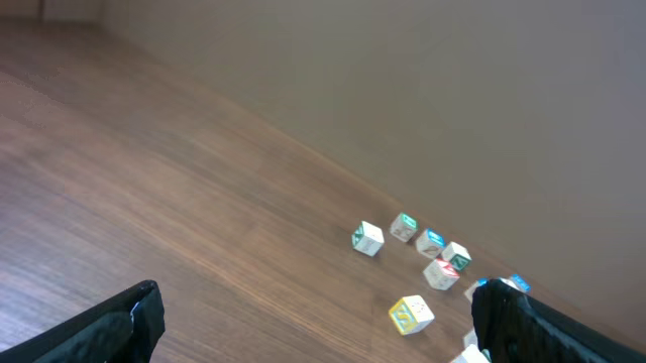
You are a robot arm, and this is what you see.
For the fingers to line up with the pale cube near (x=440, y=273), the hand should shift 16.0 cm right.
Horizontally, the whitish cube near (x=411, y=314) is offset from the gripper to the right.
Measured along the approach axis, the fingertips are short of the whitish cube near (x=411, y=314) by 18.0 cm.
In this camera frame, the fingers aim at the whitish cube near (x=411, y=314) once they move down.
Along the gripper's pointing direction, the pale cube near (x=440, y=273) lies ahead of the fingertips by 27.9 cm.
